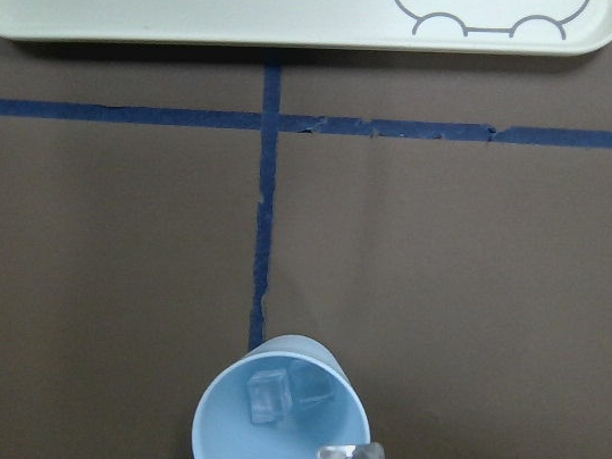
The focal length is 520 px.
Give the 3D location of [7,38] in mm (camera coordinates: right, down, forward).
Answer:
(-172, -111, 304)

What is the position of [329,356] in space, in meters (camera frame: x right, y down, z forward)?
(0.013, 0.069, 0.285)

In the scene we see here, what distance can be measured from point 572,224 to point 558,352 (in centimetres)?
7.4

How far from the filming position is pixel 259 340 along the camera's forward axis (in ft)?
1.005

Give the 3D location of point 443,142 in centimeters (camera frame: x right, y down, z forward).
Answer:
(7.8, -4.9, 29.9)

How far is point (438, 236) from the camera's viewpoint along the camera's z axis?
300 mm

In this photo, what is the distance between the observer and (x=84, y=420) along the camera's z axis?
0.312 meters

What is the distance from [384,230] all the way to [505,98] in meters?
0.101

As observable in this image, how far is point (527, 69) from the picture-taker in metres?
0.296

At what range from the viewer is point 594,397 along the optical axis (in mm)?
297

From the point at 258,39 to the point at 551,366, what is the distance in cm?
24.9

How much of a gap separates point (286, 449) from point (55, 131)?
22.5cm

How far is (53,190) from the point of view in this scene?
311mm

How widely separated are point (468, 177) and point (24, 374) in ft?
0.940

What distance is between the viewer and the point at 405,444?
0.993 ft

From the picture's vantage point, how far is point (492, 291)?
29.9cm

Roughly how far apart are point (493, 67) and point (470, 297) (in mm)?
131

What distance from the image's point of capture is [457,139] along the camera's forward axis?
29.9 cm
